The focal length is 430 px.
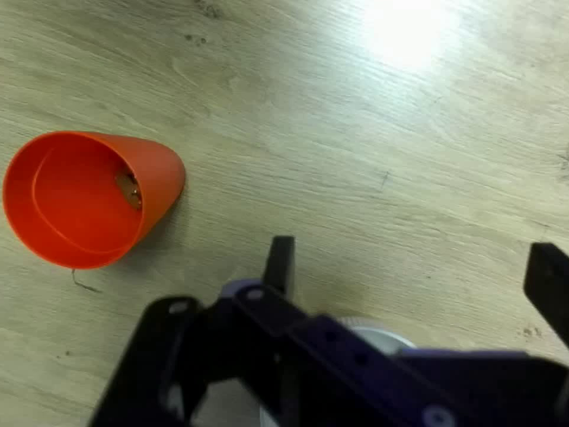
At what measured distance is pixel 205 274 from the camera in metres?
0.398

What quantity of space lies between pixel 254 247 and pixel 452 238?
0.577ft

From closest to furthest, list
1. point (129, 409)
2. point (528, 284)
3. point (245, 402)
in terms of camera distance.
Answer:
point (129, 409), point (528, 284), point (245, 402)

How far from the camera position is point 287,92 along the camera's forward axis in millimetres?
361

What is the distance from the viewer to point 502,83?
1.139 feet

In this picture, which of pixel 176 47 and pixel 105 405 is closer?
pixel 105 405

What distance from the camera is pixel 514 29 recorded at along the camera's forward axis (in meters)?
0.339

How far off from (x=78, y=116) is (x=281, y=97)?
0.170m

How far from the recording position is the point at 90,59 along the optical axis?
368 millimetres

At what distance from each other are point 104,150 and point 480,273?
0.328m

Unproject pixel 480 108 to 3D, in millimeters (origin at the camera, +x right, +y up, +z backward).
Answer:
(164, 88, -352)

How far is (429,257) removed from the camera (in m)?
0.380

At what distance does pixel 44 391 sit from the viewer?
432 millimetres

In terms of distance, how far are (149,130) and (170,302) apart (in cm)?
29.3

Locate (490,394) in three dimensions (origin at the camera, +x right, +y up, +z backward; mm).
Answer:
(40, -35, -82)

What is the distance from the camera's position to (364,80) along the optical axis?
1.165 ft

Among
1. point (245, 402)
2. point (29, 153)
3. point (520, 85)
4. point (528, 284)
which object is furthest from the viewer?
point (245, 402)

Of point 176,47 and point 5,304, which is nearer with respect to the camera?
point 176,47

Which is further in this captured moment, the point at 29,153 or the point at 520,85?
the point at 520,85

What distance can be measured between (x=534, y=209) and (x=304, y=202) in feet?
0.661

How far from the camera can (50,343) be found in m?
0.422

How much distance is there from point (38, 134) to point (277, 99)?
203mm

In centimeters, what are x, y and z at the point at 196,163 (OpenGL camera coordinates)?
(-7.4, 4.3, -37.8)
